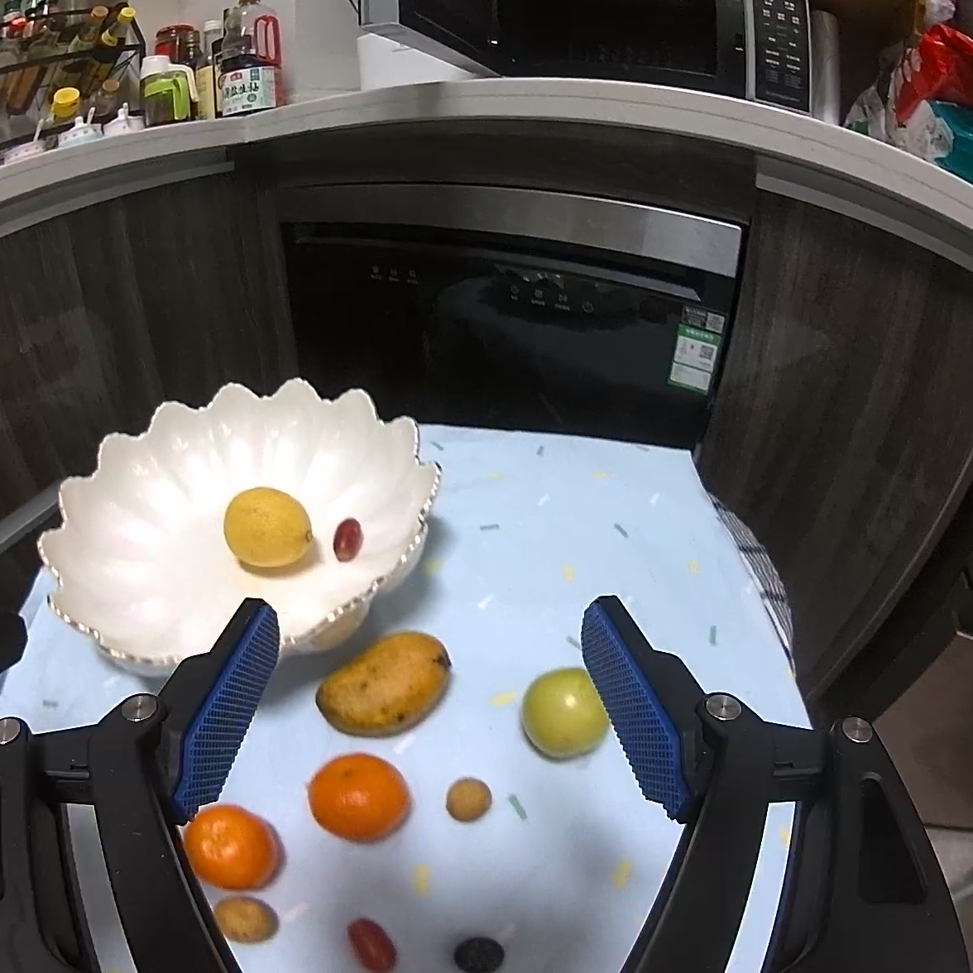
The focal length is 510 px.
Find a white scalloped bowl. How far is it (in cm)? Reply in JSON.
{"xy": [158, 560], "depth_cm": 34.4}
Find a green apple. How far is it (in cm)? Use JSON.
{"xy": [563, 713], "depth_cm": 21.8}
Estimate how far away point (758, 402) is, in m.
0.43
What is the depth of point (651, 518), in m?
0.38
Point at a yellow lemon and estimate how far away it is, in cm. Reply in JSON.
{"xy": [267, 527], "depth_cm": 32.6}
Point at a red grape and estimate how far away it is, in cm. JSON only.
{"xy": [346, 539], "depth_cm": 34.7}
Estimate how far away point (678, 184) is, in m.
0.37
